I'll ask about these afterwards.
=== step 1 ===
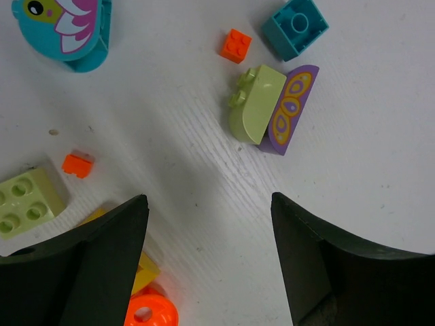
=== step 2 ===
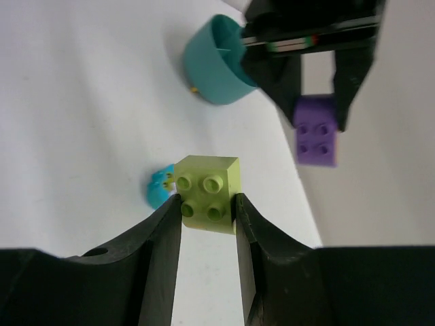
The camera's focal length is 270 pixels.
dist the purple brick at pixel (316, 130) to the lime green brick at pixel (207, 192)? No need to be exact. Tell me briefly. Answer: It's about 116 mm.
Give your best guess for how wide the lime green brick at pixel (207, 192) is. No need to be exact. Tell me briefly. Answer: About 29 mm, judging by the image.
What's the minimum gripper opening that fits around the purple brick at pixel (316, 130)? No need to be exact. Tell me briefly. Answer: Maybe 32 mm.
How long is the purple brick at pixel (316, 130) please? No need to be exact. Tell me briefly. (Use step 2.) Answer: Maybe 56 mm.
